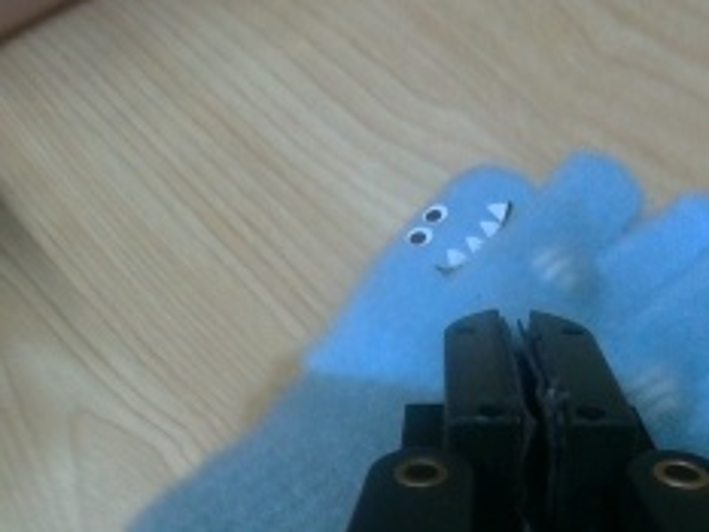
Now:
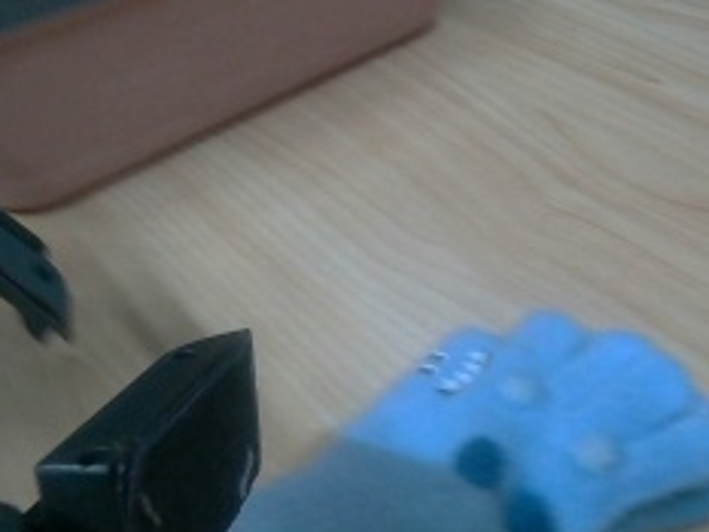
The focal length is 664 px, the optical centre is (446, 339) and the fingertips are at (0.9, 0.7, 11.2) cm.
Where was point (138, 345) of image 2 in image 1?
[67, 248]
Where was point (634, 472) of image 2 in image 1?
out of view
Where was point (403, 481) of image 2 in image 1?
[388, 430]
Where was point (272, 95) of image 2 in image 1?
out of view
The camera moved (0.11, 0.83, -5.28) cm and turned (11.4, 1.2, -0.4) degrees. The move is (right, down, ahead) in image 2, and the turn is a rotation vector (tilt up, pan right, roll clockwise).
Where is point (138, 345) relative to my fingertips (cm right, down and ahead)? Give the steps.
In image 1: (67, 248)
Lens distortion: small
With the camera's turn undone = (67, 248) rotated by (-11.4, -1.2, 0.4) degrees = (52, 378)
Shift in x = 52 - 138 = -86 px
Pixels from centre = 52 - 446 = -394 px
Depth = (focal length * move right - pixels from centre * move ahead) / shift = (664 * 0.11 - (-394) * (-5.28)) / (-86) = (73.04 - 2080.32) / (-86) = -2007.28 / (-86) = 23.3 cm
Right of the camera = (x - centre x) * depth / focal length = (138 - 446) * 23.3 / 664 = -10.8 cm
Down from the camera = (y - centre y) * depth / focal length = (345 - 339) * 23.3 / 664 = 0.2 cm
From the fingertips = (right, down, depth) - fingertips = (-10.8, 0.2, 23.3) - (0.9, 0.7, 11.2) = (-11.7, -0.5, 12.1) cm
Between the fingers? no
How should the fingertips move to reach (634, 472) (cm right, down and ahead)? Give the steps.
In image 1: out of view, so can't triangulate
Estimated depth ≈ 18.0 cm
Right of the camera = (x - centre x) * depth / focal length = (634 - 446) * 18.0 / 664 = 5.1 cm
Down from the camera = (y - centre y) * depth / focal length = (472 - 339) * 18.0 / 664 = 3.6 cm
From the fingertips = (right, down, depth) - fingertips = (5.1, 3.6, 18.0) - (0.9, 0.7, 11.2) = (4.2, 2.9, 6.8) cm
Between the fingers? no
